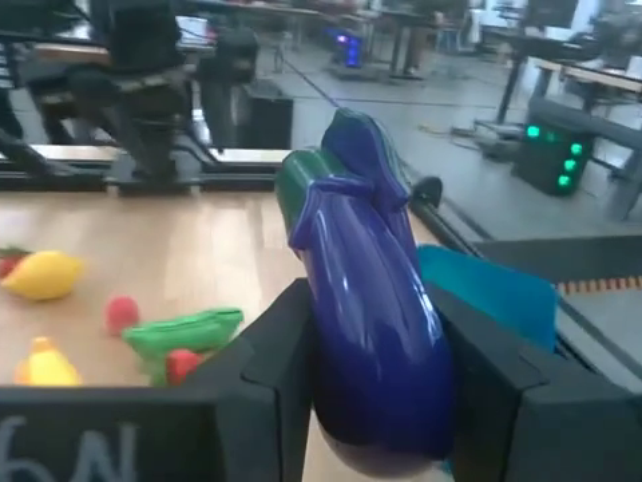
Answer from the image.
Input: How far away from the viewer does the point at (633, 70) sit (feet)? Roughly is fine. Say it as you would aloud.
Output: ten feet
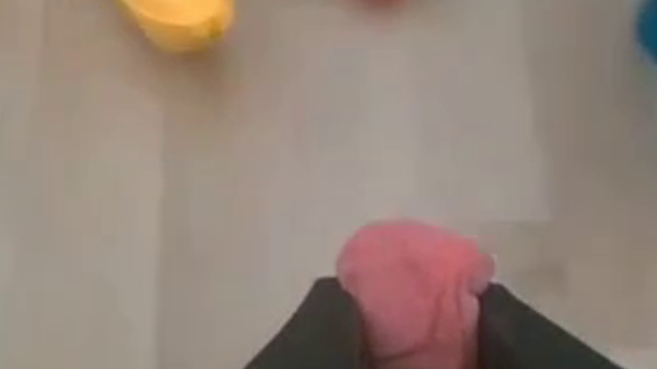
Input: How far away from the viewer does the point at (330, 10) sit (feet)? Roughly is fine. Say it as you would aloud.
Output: one foot
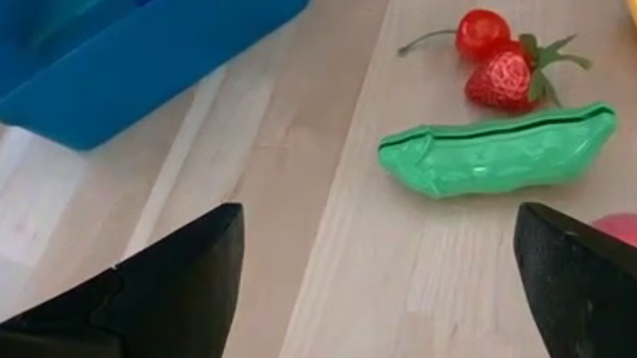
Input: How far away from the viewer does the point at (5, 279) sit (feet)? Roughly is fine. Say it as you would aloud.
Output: one foot
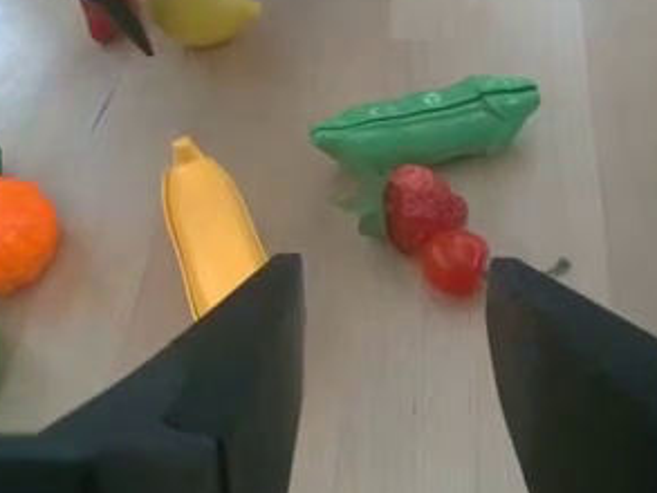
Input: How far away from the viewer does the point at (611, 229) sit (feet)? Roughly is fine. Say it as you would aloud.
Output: one foot
